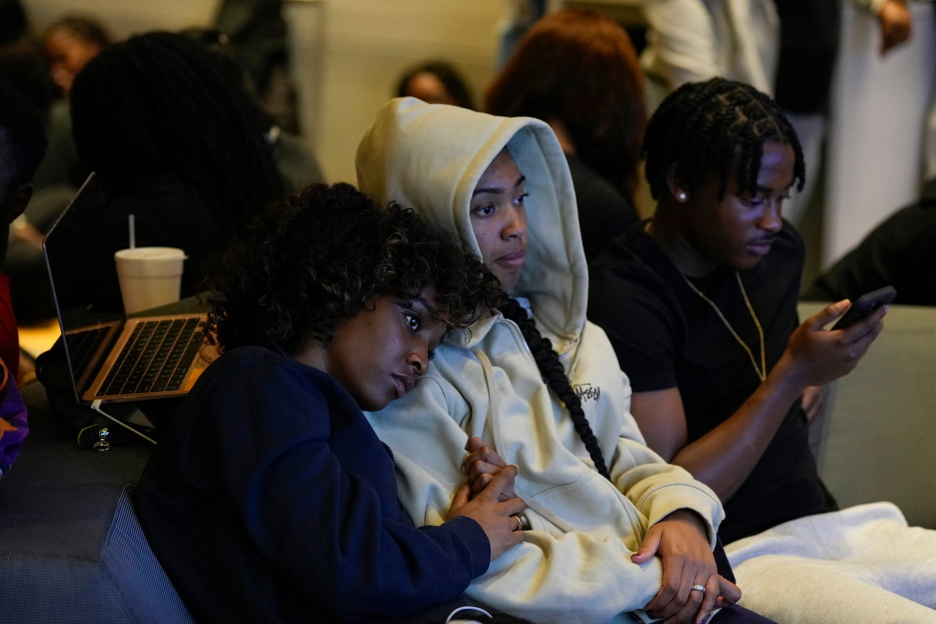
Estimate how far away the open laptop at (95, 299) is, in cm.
497.3
